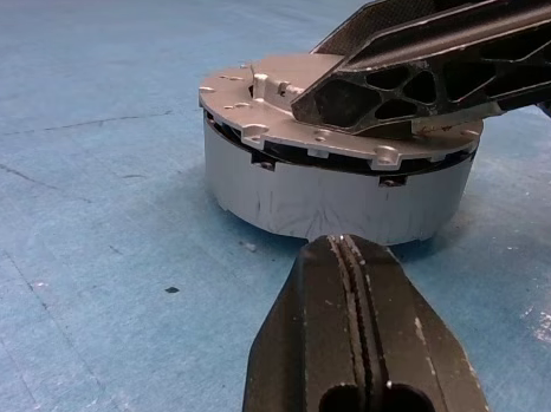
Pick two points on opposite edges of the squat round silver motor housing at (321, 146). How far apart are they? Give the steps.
Real span ≈ 8.2 cm
Opposite edges: (205, 139), (473, 156)
Apparent span = √((473 - 205)² + (156 - 139)²) = 269 px
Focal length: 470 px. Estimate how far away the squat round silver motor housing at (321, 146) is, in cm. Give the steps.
Distance from the camera = focal length · real span / apparent span = 470 · 8.2 / 269 = 14.3 cm
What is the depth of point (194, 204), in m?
0.169
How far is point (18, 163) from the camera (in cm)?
18.1
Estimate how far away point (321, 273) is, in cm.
8.0
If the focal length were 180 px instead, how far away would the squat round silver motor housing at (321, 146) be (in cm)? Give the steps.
Distance from the camera = focal length · real span / apparent span = 180 · 8.2 / 269 = 5.5 cm
